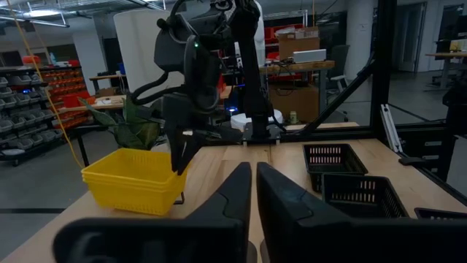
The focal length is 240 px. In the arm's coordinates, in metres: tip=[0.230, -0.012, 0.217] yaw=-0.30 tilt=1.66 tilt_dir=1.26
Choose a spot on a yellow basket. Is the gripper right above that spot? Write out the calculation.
Yellow basket: at (135, 179)
Spot straight below the gripper: below the picture
Error right in the picture ≈ -0.179 m
Error up in the picture ≈ 0.246 m
Picture right, in the arm's axes = (cos(yaw), sin(yaw)) = (cos(-0.30), sin(-0.30)) = (0.955, -0.296)
Picture up, in the arm's axes = (-sin(yaw), cos(yaw)) = (0.296, 0.955)
Move = error right · picture right + error up · picture up = -0.179 · (0.955, -0.296) + 0.246 · (0.296, 0.955) = (-0.098, 0.288) m
Target = tip + move = (0.230, -0.012) + (-0.098, 0.288) = (0.132, 0.276) m
Distance to move = √((-0.098)² + 0.288²) = 0.304 m
Lined up (within 0.02 m)? 0.304 ≥ 0.02, so no
